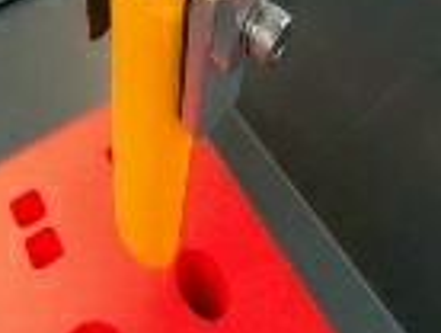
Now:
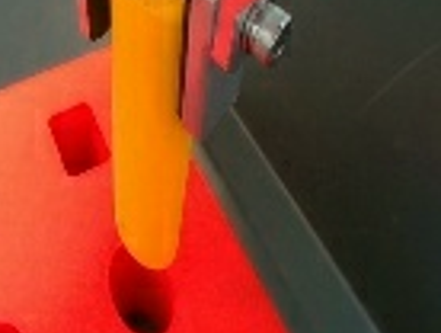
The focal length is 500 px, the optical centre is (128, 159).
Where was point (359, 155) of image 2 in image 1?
[356, 159]
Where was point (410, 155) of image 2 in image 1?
[397, 159]
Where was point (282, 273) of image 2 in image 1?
[298, 258]
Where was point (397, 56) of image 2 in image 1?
[384, 83]
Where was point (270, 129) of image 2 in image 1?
[279, 140]
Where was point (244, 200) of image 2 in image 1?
[262, 200]
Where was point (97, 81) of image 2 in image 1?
hidden
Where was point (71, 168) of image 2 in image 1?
hidden
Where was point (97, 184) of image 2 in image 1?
hidden
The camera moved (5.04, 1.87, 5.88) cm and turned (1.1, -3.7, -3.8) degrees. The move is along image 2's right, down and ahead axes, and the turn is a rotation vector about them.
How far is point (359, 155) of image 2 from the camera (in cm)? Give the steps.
Same point in image 1: (356, 159)
Lens distortion: small
Without the rotation = (356, 159) rotated by (-1.1, 3.7, 3.8) degrees = (395, 185)
Disparity in x = 395 - 359 = 36 px
Pixels from centre = 395 - 128 = 267 px
Depth = (focal length * move right - pixels from centre * move ahead) / disparity = (500 * 5.04 - 267 * 5.88) / 36 = (2520 - 1569.96) / 36 = 950.04 / 36 = 26.4 cm
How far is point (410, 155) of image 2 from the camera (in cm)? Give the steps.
Same point in image 1: (397, 159)
Lens distortion: small
Without the rotation = (397, 159) rotated by (-1.1, 3.7, 3.8) degrees = (439, 188)
Disparity in y = 188 - 155 = 33 px
Pixels from centre = 188 - 159 = 29 px
Depth = (focal length * move down - pixels from centre * move ahead) / disparity = (500 * 1.87 - 29 * 5.88) / 33 = (935 - 170.52) / 33 = 764.48 / 33 = 23.2 cm
